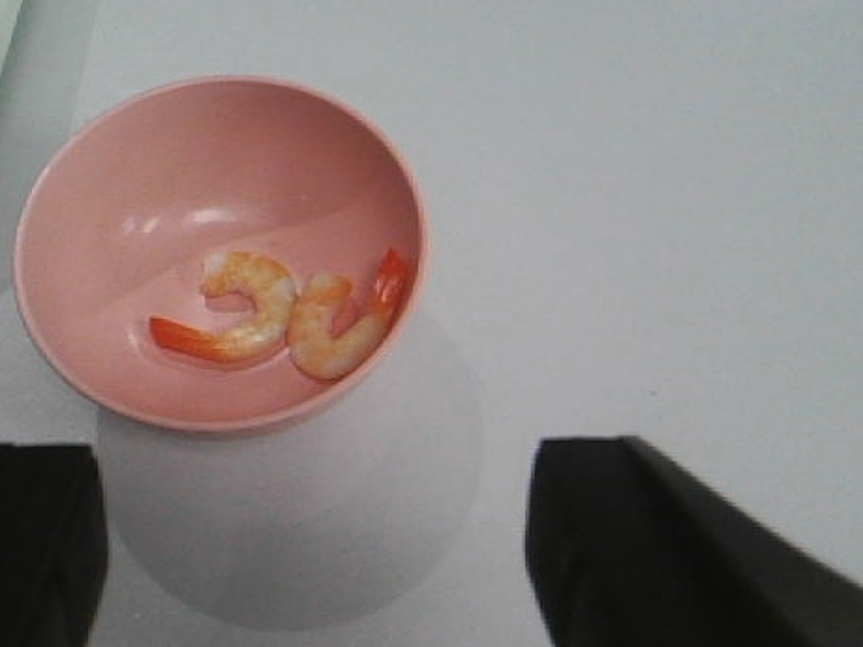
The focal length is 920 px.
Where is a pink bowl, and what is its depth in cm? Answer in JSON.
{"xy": [203, 167], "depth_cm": 34.8}
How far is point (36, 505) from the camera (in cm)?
9.8
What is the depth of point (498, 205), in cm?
37.4
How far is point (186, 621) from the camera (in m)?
0.299
